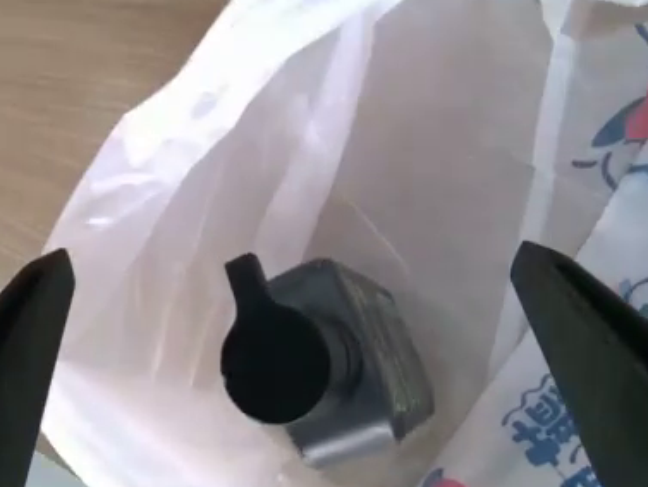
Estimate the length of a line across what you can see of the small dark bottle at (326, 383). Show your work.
Real span: about 6.1 cm
Edge pixels: (322, 466), (333, 261)
Apparent span = sqrt((333 - 322)^2 + (466 - 261)^2) = 205 px
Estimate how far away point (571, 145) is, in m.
0.224
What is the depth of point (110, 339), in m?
0.238
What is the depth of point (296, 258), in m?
0.266
